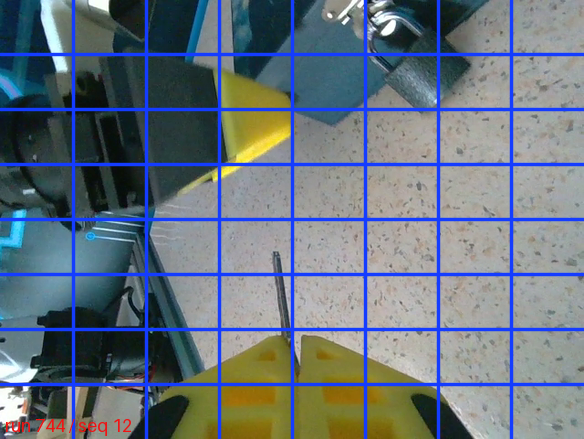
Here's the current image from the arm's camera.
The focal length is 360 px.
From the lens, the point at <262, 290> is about 31 centimeters away.
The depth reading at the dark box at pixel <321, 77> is 20 centimeters.
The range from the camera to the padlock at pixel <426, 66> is 16 centimeters.
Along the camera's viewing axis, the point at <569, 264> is 13 centimeters out.
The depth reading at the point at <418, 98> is 17 centimeters.
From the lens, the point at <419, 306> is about 18 centimeters away.
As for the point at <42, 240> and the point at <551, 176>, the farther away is the point at <42, 240>.
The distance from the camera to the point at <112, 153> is 15 centimeters.
